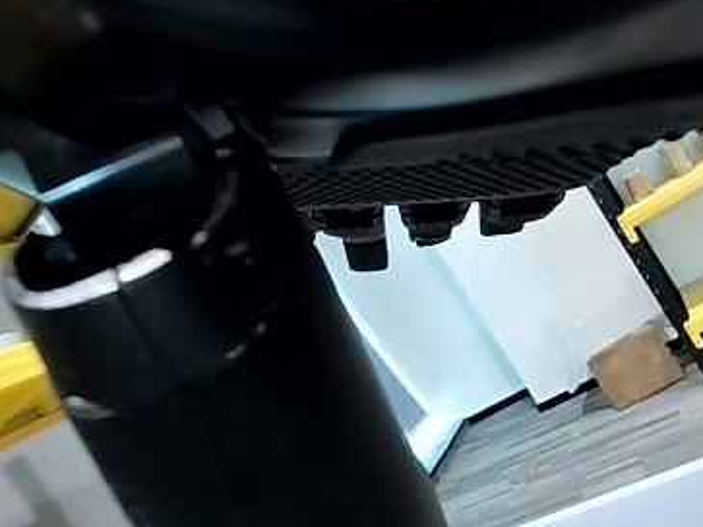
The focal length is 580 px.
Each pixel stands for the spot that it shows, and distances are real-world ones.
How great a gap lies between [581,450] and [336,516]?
1.612 m

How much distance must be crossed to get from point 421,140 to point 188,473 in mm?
45

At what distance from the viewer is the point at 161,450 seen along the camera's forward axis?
0.207ft

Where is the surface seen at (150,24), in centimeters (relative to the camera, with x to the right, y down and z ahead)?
(-1.7, -1.9, 5.2)

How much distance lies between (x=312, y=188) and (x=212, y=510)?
0.042 m

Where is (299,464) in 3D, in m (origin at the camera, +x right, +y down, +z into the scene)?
(-0.006, 0.024, 0.067)

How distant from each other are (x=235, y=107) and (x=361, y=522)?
0.051m

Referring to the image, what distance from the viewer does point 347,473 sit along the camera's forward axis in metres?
0.070

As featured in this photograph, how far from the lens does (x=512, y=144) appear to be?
64 mm

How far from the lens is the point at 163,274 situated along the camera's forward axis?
5.9 cm

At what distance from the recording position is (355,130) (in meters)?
0.061

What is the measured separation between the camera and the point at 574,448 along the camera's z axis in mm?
1522

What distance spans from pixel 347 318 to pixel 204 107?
0.030 meters

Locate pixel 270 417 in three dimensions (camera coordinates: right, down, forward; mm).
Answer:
(-9, 17, 64)

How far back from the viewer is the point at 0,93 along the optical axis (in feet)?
0.197

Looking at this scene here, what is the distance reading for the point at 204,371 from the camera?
61mm

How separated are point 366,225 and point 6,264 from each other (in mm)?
67

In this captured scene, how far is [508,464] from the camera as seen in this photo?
1701 mm
